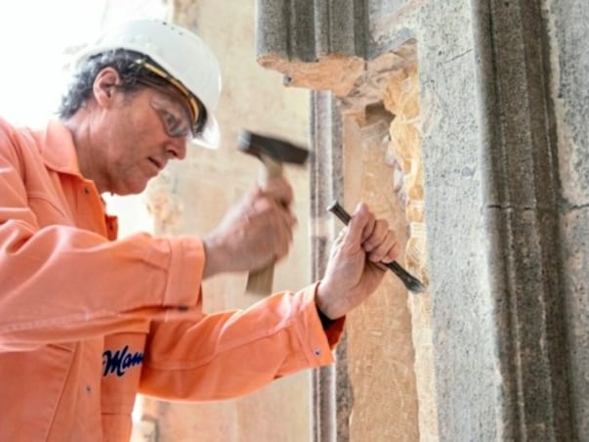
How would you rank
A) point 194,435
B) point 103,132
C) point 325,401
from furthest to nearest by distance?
1. point 194,435
2. point 325,401
3. point 103,132

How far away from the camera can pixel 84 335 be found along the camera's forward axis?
3.43 ft

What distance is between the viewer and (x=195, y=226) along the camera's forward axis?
3.17 metres

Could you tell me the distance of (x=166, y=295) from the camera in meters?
1.07

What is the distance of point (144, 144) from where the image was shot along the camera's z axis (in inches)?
57.0

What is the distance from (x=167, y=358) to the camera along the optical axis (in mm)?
1698

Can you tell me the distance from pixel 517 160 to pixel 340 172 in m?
0.90

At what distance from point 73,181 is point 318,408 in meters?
0.92

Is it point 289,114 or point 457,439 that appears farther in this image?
point 289,114

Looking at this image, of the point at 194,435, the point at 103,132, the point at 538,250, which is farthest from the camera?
the point at 194,435

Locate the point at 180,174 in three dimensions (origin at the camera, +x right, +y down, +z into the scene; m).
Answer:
(-0.55, -0.22, 3.17)

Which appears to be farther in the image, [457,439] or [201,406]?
[201,406]

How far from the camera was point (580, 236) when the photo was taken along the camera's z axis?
0.99 meters

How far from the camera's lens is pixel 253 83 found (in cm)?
342

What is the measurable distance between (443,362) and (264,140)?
0.55 meters

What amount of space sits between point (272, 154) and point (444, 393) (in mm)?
556

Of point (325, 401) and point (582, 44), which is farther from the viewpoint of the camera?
point (325, 401)

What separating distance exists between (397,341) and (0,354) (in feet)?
3.34

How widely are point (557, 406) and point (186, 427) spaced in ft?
7.66

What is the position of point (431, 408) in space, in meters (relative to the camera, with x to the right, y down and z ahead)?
(0.31, 0.43, 1.52)

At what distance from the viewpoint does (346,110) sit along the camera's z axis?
184 cm

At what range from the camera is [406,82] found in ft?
5.05

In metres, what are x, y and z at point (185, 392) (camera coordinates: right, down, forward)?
(-0.28, 0.44, 1.70)
